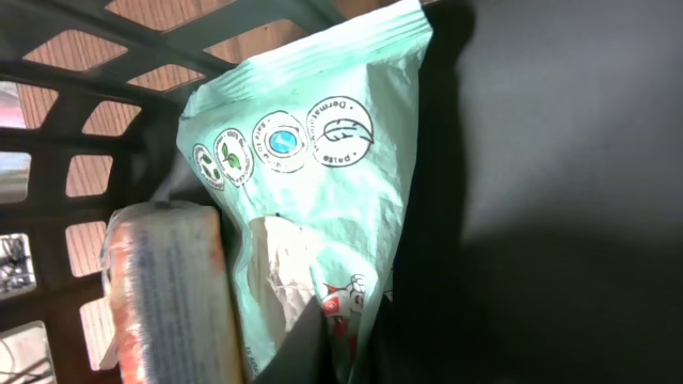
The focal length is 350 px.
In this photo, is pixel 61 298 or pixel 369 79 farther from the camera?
pixel 61 298

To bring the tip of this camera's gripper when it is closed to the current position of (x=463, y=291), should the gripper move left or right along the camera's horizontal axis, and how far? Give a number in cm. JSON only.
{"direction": "right", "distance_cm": 3.5}

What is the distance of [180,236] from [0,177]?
0.200 ft

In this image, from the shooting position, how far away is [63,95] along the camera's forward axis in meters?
0.10

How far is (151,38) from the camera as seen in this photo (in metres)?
0.09

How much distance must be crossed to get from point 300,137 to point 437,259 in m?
0.05

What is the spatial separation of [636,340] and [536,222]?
3.6cm

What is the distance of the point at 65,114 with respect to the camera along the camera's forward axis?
103mm

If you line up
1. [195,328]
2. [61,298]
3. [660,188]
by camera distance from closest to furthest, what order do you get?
[660,188] → [195,328] → [61,298]

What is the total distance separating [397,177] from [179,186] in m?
0.09

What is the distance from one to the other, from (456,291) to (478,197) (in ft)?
0.09

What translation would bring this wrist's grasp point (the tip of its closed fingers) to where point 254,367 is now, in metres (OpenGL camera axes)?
(-0.025, -0.018, -0.007)

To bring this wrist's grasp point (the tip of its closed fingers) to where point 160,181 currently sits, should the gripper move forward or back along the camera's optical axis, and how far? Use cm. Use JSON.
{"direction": "forward", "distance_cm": 3.8}

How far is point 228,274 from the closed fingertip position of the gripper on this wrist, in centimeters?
3.7

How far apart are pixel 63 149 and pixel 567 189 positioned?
5.83 inches

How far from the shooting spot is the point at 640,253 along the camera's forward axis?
8.0cm

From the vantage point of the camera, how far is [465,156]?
9.3 centimetres

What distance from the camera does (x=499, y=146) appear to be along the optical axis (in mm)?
88

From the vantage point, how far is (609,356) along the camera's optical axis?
0.280 feet

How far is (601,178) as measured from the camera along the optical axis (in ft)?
0.26

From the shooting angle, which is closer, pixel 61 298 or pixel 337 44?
pixel 337 44

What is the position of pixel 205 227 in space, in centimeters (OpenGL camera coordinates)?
(-4.0, -1.0, -10.1)

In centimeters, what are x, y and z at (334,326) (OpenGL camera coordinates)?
(-0.2, -3.0, -7.8)

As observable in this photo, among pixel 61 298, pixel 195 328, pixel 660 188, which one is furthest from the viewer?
pixel 61 298

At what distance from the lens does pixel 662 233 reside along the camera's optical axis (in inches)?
3.07

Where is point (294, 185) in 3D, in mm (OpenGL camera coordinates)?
(-13, 2, -88)

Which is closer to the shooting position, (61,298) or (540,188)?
(540,188)
